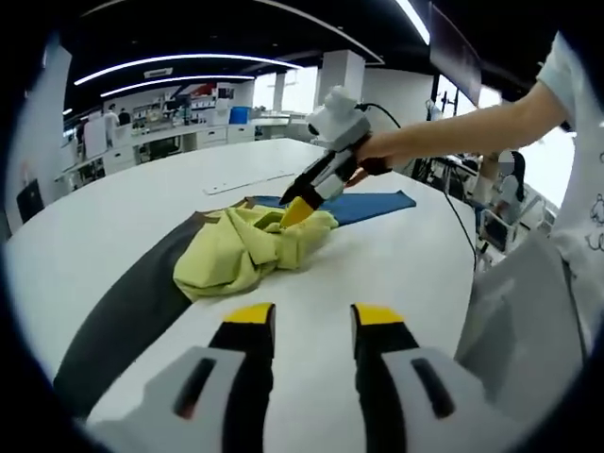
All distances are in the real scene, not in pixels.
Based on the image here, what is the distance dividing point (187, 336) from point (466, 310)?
0.389m

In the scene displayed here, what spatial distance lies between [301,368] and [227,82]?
25.417ft

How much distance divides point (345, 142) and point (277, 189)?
0.306 m

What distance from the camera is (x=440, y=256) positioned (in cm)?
33.7

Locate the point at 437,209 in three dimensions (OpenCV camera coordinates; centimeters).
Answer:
(39.5, -3.7, 53.3)

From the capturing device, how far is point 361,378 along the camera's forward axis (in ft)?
0.218

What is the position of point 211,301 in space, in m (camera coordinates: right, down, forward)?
(-0.123, 0.099, 0.211)

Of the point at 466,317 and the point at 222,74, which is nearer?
the point at 466,317

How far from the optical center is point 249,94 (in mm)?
5866

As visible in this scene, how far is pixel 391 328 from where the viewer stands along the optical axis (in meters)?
0.083

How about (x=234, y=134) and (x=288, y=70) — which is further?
(x=288, y=70)

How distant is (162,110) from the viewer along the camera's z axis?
379.5 cm

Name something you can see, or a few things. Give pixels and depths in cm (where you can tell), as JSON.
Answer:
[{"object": "yellow garment", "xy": [250, 247], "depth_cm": 25.5}, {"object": "dark grey panel", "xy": [123, 316]}, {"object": "blue panel", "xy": [363, 206], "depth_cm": 47.7}, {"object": "white table", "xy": [104, 212]}]

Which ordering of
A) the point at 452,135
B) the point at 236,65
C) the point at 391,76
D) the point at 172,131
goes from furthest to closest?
1. the point at 236,65
2. the point at 391,76
3. the point at 172,131
4. the point at 452,135

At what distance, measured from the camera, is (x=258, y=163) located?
707 millimetres

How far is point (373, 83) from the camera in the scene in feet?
14.261

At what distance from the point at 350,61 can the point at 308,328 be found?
512.1cm

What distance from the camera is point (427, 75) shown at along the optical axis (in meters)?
3.357
